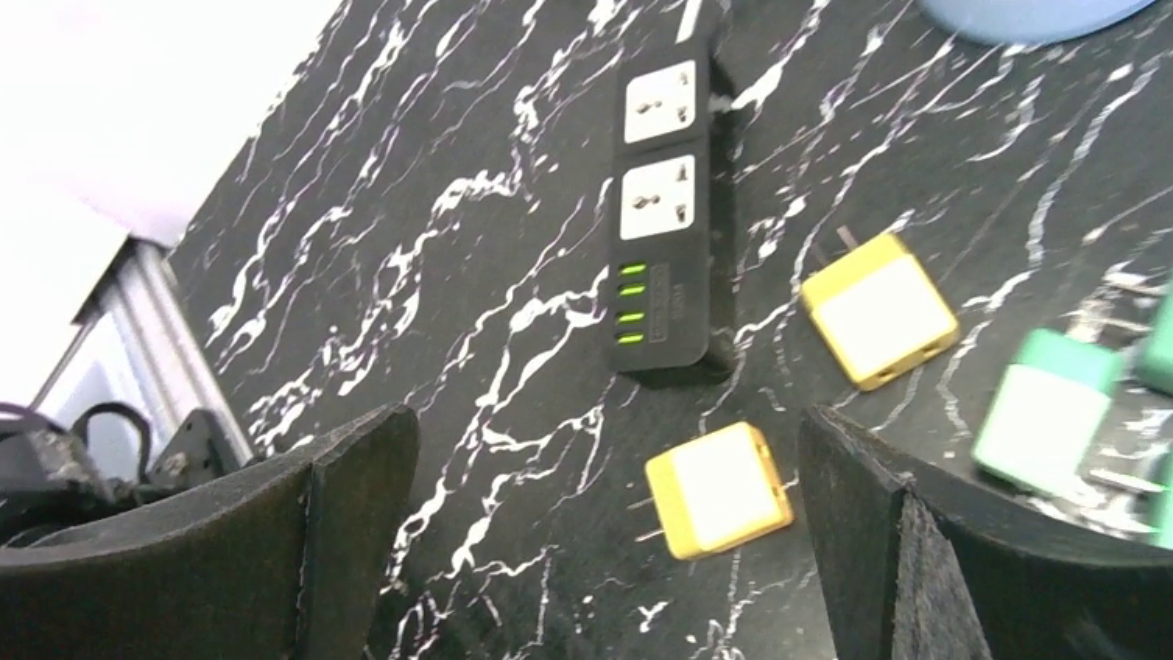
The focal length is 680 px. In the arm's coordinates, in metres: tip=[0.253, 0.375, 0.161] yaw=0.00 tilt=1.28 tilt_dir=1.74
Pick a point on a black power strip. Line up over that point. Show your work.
Black power strip: at (662, 223)
Going straight down, the gripper lands at: (769, 488)
Offset right in the image ~ -0.035 m
Offset up in the image ~ 0.115 m
Image right, in the arm's axes = (cos(yaw), sin(yaw)) = (cos(0.00), sin(0.00)) = (1.000, 0.000)
Image up, in the arm's axes = (-sin(yaw), cos(yaw)) = (0.000, 1.000)
Move = offset right * image right + offset up * image up = -0.035 * (1.000, 0.000) + 0.115 * (0.000, 1.000) = (-0.035, 0.115) m
Goal = tip + move = (0.253, 0.375) + (-0.035, 0.115) = (0.218, 0.490) m
Distance to move = sqrt((-0.035)**2 + 0.115**2) = 0.120 m
Lined up before moving (within 0.02 m)? 0.120 >= 0.02, so no
